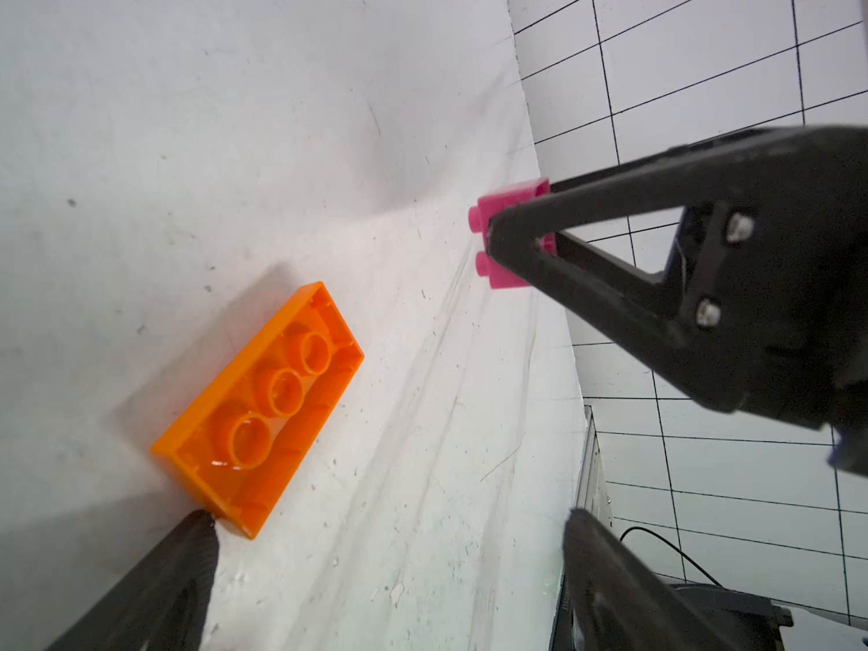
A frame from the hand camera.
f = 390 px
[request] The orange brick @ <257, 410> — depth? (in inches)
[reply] roughly 4.1 in
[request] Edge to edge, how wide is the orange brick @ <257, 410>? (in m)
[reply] roughly 0.034 m
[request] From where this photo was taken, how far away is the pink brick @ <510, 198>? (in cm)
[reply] roughly 13.8 cm
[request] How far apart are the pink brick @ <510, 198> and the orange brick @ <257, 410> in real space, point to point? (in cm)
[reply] roughly 10.6 cm
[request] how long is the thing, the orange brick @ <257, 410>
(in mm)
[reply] roughly 65 mm
